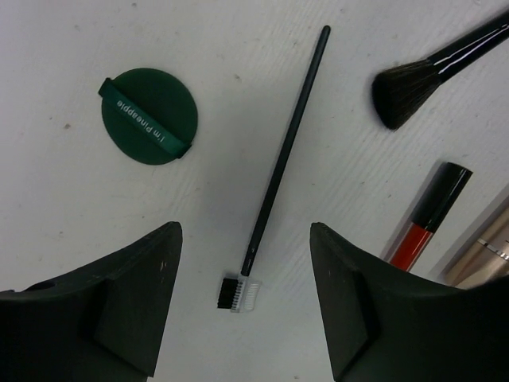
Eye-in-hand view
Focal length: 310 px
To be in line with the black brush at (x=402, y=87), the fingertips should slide 78 mm to the right.
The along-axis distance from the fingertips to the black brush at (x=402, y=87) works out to 57 mm.
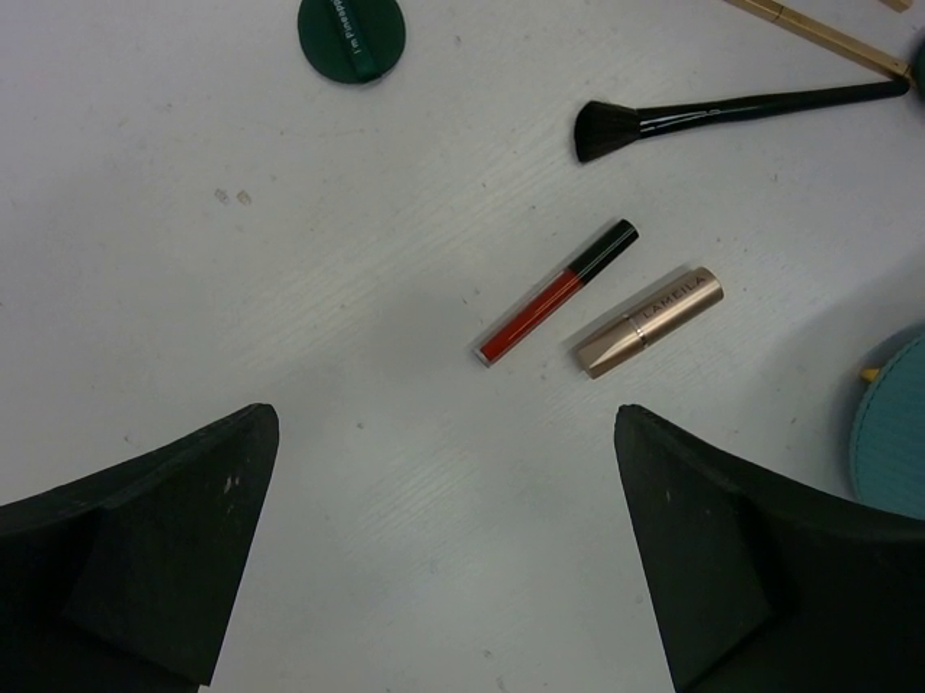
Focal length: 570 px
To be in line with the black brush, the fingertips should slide 76 mm to the right.
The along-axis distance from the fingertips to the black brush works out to 185 mm.
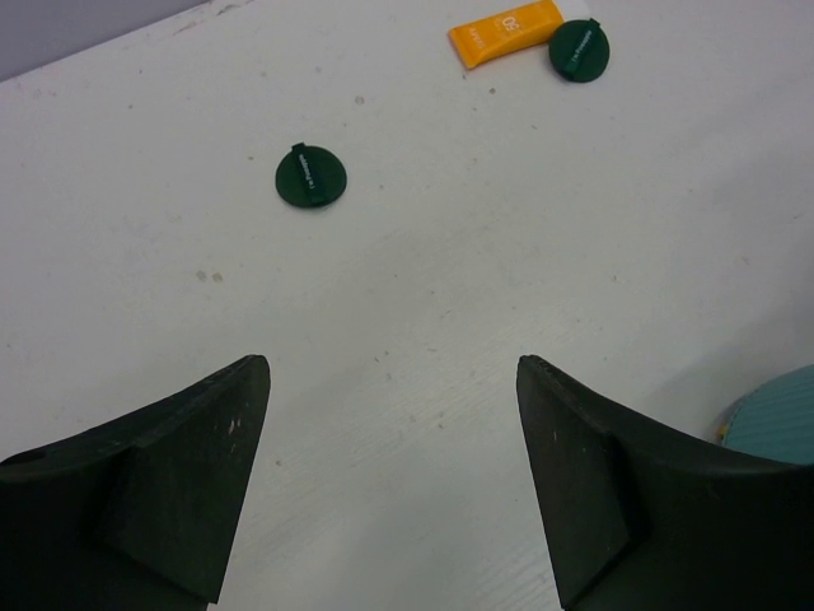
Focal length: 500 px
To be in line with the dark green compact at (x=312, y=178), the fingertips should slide 64 mm to the left.
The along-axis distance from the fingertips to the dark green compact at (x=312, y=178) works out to 218 mm.
